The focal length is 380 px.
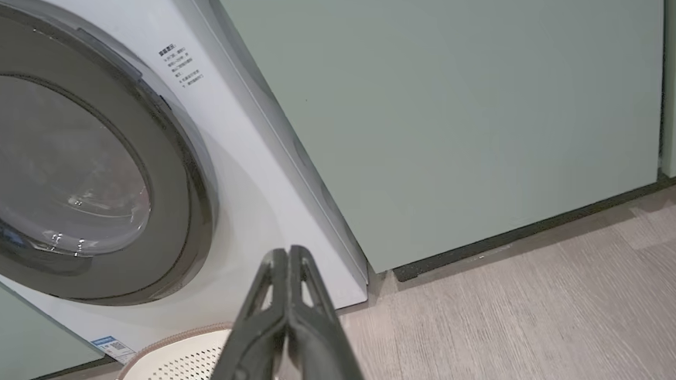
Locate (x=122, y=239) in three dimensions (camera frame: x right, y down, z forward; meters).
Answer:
(-0.341, 0.079, 0.554)

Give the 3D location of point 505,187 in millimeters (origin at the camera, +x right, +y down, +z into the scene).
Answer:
(225, -2, 549)

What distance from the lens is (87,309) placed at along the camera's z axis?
25.90 inches

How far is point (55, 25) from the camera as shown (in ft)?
1.121

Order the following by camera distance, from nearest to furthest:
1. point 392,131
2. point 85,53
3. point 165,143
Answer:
point 85,53 < point 165,143 < point 392,131

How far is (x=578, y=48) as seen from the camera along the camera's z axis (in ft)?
1.457

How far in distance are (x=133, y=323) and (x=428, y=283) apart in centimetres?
56.6

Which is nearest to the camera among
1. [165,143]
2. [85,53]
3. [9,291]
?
[85,53]

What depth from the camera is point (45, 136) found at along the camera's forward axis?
1.516 ft

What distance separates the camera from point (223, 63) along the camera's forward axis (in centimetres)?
41.7

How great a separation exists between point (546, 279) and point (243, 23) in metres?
0.561

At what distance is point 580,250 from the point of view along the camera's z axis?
2.055 ft

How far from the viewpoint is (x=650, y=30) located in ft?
1.444

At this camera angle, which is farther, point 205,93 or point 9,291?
point 9,291

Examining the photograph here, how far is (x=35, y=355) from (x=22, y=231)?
437mm

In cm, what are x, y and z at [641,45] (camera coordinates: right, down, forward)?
(33.0, -15.8, 44.8)

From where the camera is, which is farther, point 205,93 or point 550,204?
point 550,204

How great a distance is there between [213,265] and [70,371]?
708mm

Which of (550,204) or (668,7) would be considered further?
(550,204)

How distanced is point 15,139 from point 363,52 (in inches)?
19.00

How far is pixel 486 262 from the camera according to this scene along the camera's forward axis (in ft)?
2.201

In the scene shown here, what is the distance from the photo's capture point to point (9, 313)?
2.183 ft

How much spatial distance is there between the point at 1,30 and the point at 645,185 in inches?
32.21
